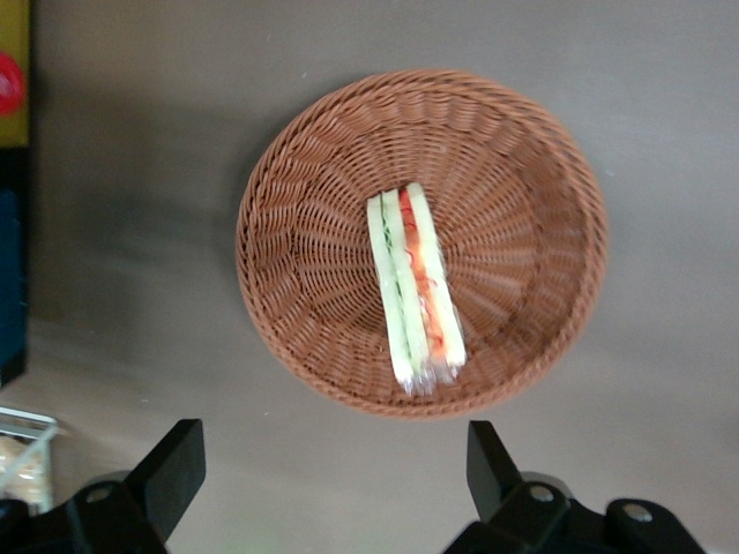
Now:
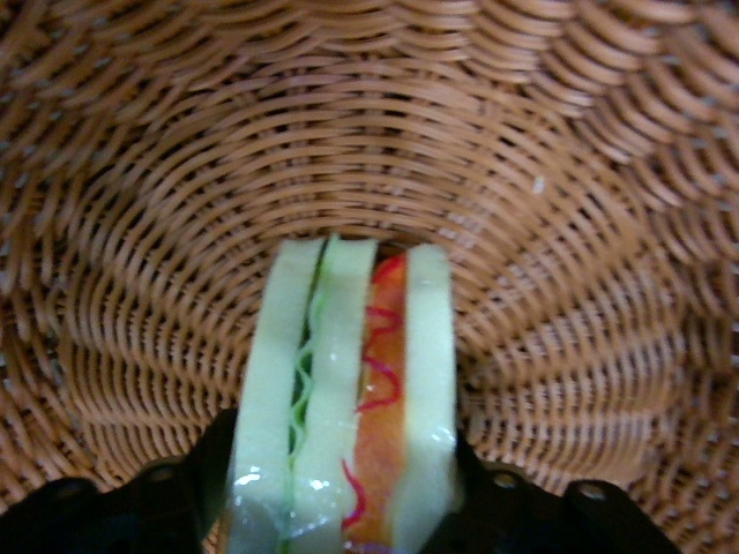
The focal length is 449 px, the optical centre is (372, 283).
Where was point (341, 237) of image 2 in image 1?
[385, 191]
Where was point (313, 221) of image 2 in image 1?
[373, 188]
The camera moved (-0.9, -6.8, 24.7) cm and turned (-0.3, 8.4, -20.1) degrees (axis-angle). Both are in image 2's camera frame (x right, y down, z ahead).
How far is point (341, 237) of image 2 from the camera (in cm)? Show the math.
In image 1: (385, 191)
Lens distortion: small
Without the rotation = (385, 191) rotated by (0.3, -8.4, 20.1) degrees = (352, 187)
Parallax in y = 187 - 237 = -50 px
Pixels from centre = 187 - 283 = -96 px
Depth = (focal length * move down - pixels from centre * move ahead) / parallax = (449 * (-6.8) - (-96) * 24.7) / (-50) = (-3053.2 - (-2371.2)) / (-50) = -682 / (-50) = 13.6 cm
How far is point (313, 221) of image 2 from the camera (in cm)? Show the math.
In image 1: (373, 188)
Lens distortion: small
Without the rotation = (373, 188) rotated by (0.3, -8.4, 20.1) degrees = (341, 180)
Parallax in y = 180 - 221 = -41 px
Pixels from centre = 180 - 283 = -103 px
Depth = (focal length * move down - pixels from centre * move ahead) / parallax = (449 * (-6.8) - (-103) * 24.7) / (-41) = (-3053.2 - (-2544.1)) / (-41) = -509.1 / (-41) = 12.4 cm
